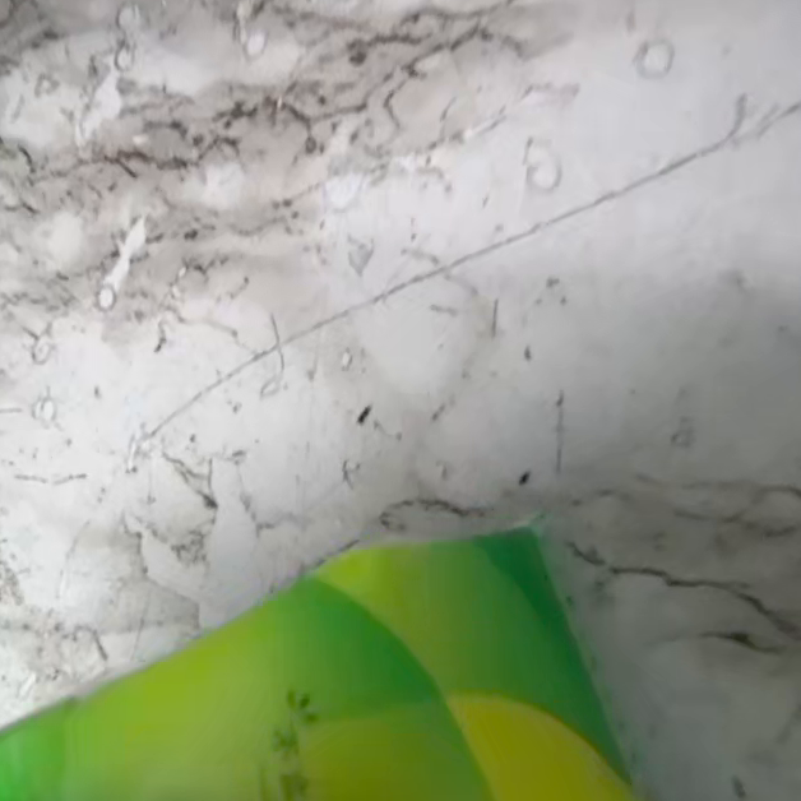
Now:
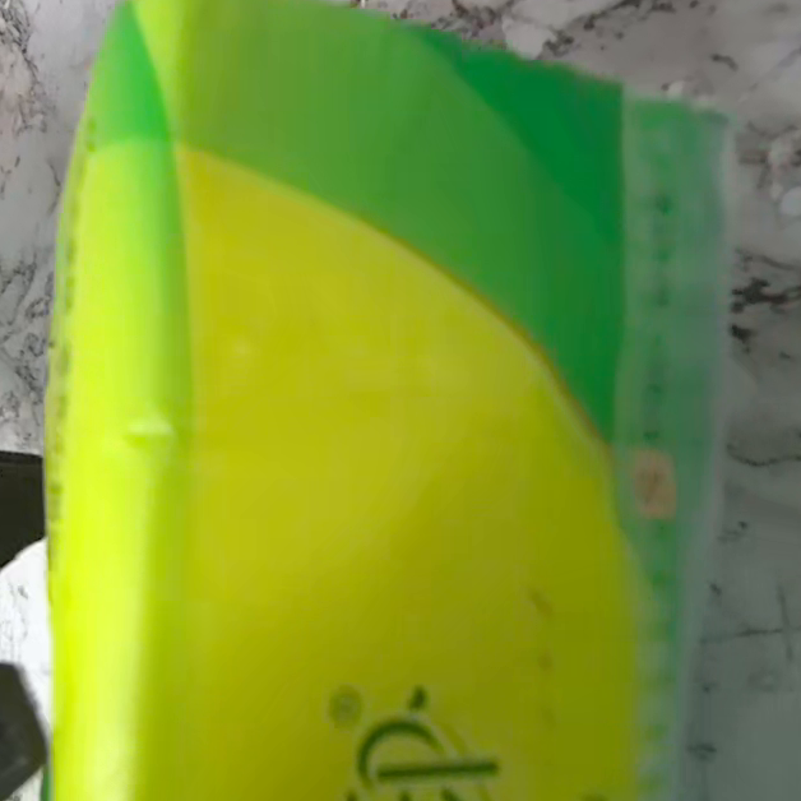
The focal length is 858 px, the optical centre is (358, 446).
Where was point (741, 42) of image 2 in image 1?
out of view
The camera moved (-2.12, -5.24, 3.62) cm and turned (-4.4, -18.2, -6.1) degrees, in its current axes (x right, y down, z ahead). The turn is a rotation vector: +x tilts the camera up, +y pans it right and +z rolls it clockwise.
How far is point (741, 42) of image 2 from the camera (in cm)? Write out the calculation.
Match in image 1: out of view, so can't triangulate
Depth ≈ 12.7 cm
